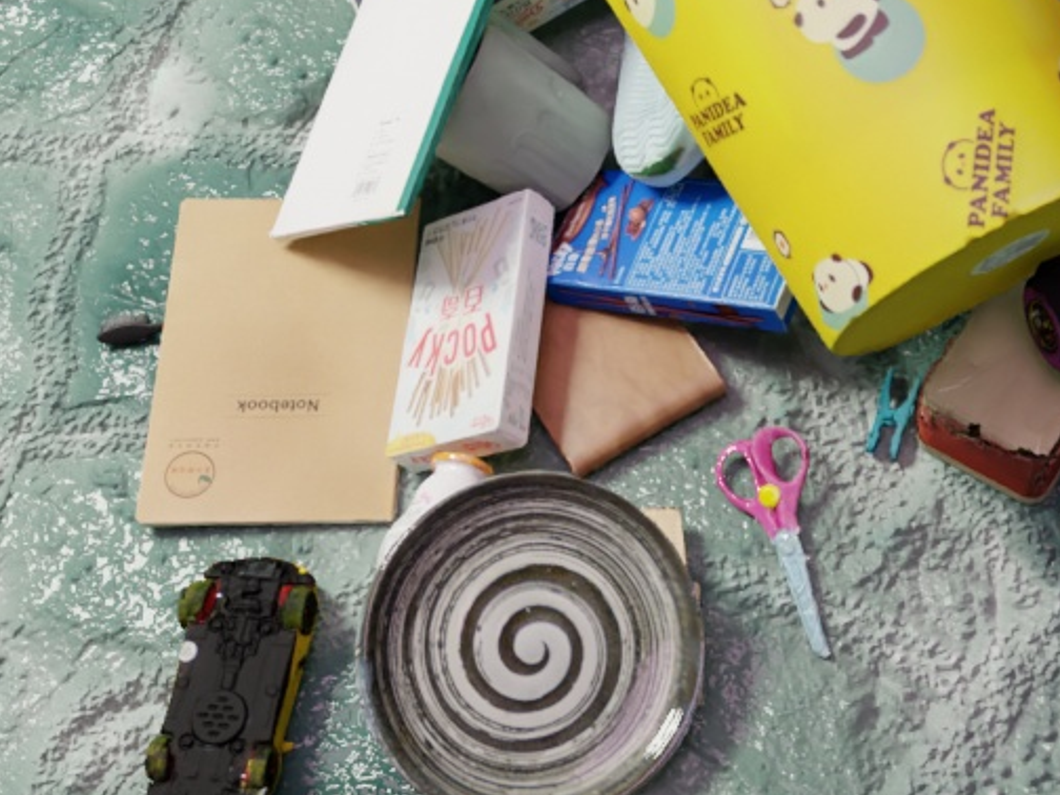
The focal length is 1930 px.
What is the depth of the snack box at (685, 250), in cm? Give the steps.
Edges: (547, 274), (793, 299)
Actual size across the view ≈ 14.3 cm
Size in pixels = sqrt((793 - 547)^2 + (299 - 274)^2) = 247 px
Distance from the camera = focal length * actual size / size in pixels = 1930 * 14.3 / 247 = 111.7 cm
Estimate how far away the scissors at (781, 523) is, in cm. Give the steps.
Edges: (717, 456), (830, 654)
Actual size across the view ≈ 12.5 cm
Size in pixels = sqrt((830 - 717)^2 + (654 - 456)^2) = 228 px
Distance from the camera = focal length * actual size / size in pixels = 1930 * 12.5 / 228 = 105.8 cm
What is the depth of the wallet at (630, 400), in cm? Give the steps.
Edges: (538, 419), (688, 331)
Actual size across the view ≈ 10.1 cm
Size in pixels = sqrt((688 - 538)^2 + (419 - 331)^2) = 174 px
Distance from the camera = focal length * actual size / size in pixels = 1930 * 10.1 / 174 = 112.0 cm
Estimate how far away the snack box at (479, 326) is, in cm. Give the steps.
Edges: (500, 197), (470, 456)
Actual size across the view ≈ 15.0 cm
Size in pixels = sqrt((500 - 470)^2 + (456 - 197)^2) = 261 px
Distance from the camera = focal length * actual size / size in pixels = 1930 * 15.0 / 261 = 110.9 cm
